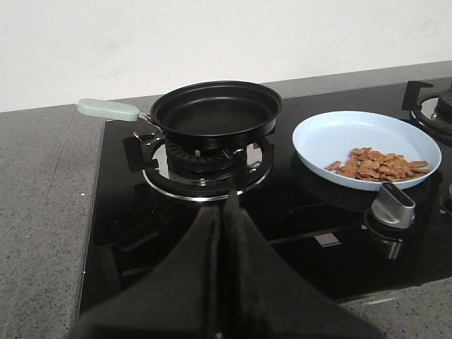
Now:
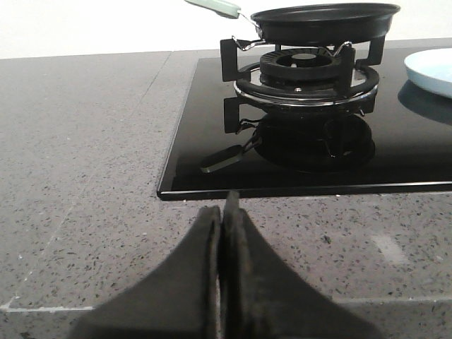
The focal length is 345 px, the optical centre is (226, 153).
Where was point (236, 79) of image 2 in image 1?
[144, 168]
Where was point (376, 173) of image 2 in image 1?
hidden
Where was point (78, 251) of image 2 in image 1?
out of view
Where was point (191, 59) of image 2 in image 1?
[97, 121]
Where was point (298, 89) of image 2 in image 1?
[202, 180]
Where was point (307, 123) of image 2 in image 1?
hidden
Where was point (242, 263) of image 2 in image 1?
on the gripper
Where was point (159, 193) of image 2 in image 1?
out of view
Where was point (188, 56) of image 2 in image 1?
hidden
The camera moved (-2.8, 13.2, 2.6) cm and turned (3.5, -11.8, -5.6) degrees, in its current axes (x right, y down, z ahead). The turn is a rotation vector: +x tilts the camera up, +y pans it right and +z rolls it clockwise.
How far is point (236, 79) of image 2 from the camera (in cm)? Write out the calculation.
Same point in image 1: (144, 168)
Lens distortion: small
Corrected for the turn = (144, 168) rotated by (-3.5, 11.8, 5.6) degrees = (214, 184)
Disparity in y = 184 - 79 = 105 px
Pixels from centre = 184 - 153 = 31 px
Depth = (focal length · move down - pixels from centre · move ahead) / disparity = (345 · 13.2 - 31 · 2.6) / 105 = (4554 - 80.6) / 105 = 4473.4 / 105 = 42.6 cm
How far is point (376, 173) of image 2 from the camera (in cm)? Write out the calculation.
Same point in image 1: hidden, so can't triangulate
Estimated depth ≈ 25.4 cm
